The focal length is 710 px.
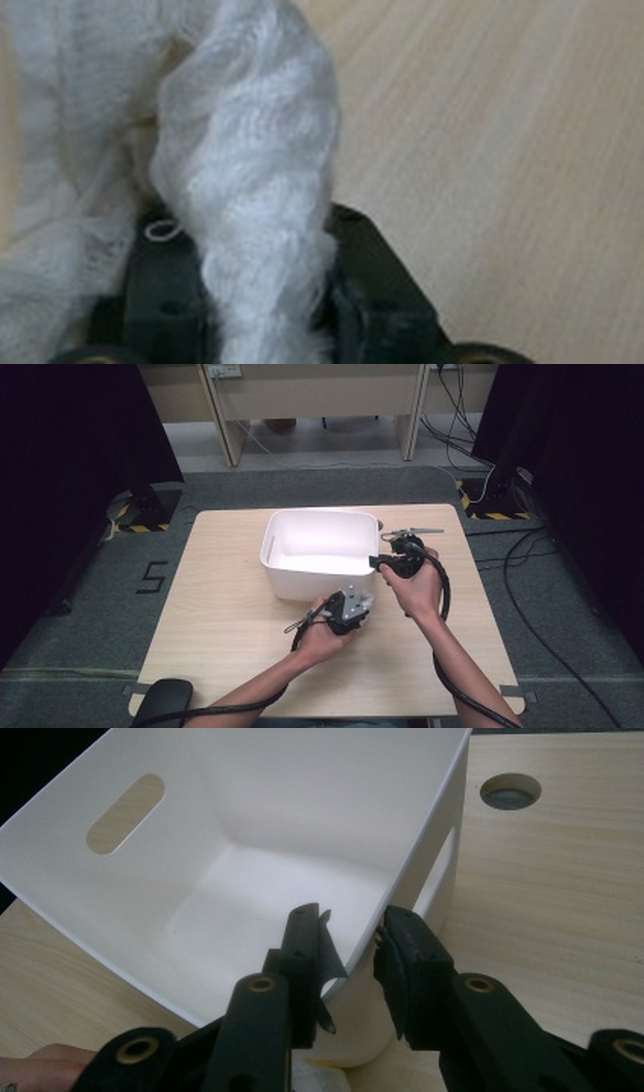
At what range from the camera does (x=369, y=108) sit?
0.182 metres

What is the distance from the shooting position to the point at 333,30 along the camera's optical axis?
0.199 meters

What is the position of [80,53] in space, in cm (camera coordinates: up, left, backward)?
(1.8, 3.4, -9.5)

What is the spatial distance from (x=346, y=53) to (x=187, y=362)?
0.429 feet

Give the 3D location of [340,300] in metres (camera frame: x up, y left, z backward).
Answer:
(-0.014, -0.002, -0.086)

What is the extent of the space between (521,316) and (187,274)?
0.279 feet

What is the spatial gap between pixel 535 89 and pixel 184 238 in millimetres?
116

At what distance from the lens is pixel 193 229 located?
3.57 inches

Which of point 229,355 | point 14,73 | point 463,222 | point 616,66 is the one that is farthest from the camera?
point 616,66

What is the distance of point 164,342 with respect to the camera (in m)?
0.075

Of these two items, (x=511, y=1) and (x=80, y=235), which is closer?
(x=80, y=235)

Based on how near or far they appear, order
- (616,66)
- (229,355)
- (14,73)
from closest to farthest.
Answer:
(229,355) < (14,73) < (616,66)

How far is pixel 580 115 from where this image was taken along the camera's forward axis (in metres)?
0.176

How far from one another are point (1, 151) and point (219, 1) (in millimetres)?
45

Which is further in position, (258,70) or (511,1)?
(511,1)

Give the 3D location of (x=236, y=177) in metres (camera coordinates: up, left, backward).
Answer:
(0.001, 0.011, -0.089)

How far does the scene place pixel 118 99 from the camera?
9.9 centimetres

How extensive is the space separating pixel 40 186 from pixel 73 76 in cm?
2.1

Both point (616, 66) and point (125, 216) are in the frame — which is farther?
point (616, 66)

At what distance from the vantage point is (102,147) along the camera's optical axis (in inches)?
4.06

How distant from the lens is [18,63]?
100mm

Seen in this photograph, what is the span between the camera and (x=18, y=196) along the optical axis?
4.28 inches
